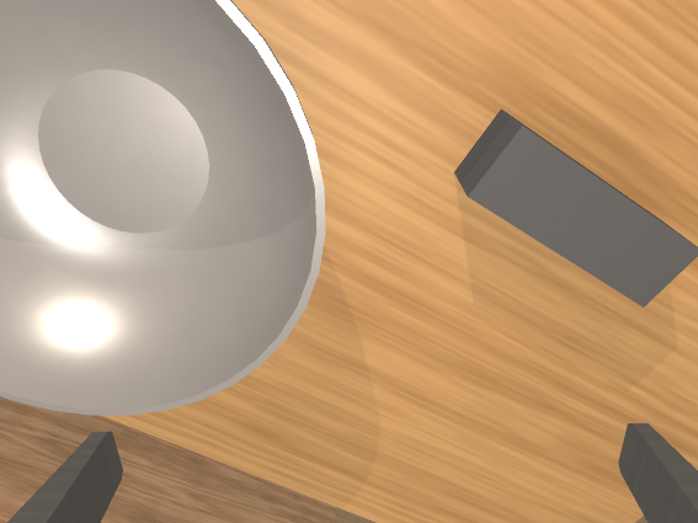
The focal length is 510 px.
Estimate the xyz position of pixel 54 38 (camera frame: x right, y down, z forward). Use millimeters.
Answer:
(-113, -86, 194)

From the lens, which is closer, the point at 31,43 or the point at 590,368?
the point at 31,43

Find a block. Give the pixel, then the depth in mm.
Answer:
(573, 211), 199 mm

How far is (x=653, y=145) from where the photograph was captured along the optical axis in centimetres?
21.7

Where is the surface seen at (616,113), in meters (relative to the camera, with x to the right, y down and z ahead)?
(0.113, -0.062, 0.211)

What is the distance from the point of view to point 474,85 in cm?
20.6

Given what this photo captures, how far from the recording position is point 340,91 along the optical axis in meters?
0.208

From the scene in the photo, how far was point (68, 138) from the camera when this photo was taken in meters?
0.215

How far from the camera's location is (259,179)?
21.3 centimetres

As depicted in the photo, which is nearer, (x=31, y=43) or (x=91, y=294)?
(x=31, y=43)

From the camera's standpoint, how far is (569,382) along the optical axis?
0.280m

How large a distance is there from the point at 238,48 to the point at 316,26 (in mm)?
40

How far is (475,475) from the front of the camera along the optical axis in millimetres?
316

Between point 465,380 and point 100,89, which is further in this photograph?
point 465,380

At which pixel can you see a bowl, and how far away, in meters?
(124,185), 0.225 meters

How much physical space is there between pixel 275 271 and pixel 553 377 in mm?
169

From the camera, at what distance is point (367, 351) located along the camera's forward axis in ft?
0.890

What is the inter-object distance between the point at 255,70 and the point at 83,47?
7.5 cm

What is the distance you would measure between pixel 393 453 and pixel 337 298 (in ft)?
0.376
